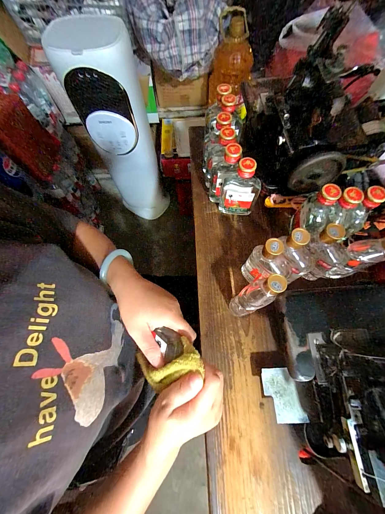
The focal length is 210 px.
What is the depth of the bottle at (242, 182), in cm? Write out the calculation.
Edge pixels: (247, 156), (237, 215)
Actual size ≈ 10.9 cm
Size in the image = sqrt((247 - 237)^2 + (215 - 156)^2) = 60 px
Distance = focal length * actual size / size in the image = 210 * 10.9 / 60 = 38.1 cm
